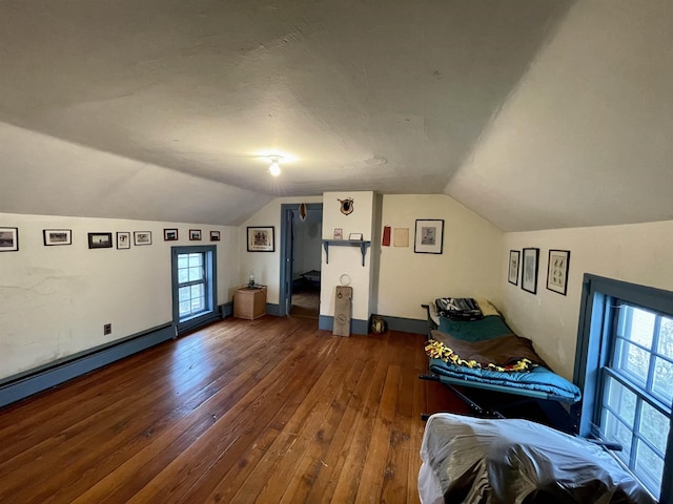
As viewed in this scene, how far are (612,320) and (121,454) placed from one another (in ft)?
11.3

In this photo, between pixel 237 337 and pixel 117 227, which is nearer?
pixel 117 227

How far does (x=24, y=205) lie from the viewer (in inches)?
95.2

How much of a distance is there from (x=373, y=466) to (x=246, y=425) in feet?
3.42

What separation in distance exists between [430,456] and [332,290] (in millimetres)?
3207

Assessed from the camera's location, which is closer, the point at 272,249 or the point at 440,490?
the point at 440,490

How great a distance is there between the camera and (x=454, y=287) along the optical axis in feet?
14.0

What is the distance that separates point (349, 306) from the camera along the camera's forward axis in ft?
14.1

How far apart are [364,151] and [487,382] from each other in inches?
81.5

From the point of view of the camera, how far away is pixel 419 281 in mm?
4426

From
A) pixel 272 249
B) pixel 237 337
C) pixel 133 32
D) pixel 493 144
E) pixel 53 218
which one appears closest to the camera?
pixel 133 32

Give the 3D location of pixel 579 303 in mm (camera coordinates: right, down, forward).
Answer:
(1762, 377, 2018)

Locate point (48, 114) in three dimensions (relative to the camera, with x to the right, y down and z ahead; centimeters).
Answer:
(-165, -79, 160)

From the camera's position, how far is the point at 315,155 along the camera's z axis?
238 centimetres

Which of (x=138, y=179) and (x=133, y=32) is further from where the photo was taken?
(x=138, y=179)

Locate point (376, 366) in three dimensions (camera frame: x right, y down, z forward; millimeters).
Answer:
(482, 1372, 3320)

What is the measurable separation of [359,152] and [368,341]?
2846 millimetres

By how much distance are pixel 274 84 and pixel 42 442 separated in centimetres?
292

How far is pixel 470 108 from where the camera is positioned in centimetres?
140

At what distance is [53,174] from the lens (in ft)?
7.50

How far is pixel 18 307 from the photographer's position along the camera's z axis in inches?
98.7

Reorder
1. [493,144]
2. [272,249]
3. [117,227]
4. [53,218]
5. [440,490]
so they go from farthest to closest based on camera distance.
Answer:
[272,249] > [117,227] > [53,218] > [493,144] > [440,490]

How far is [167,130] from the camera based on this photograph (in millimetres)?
1847
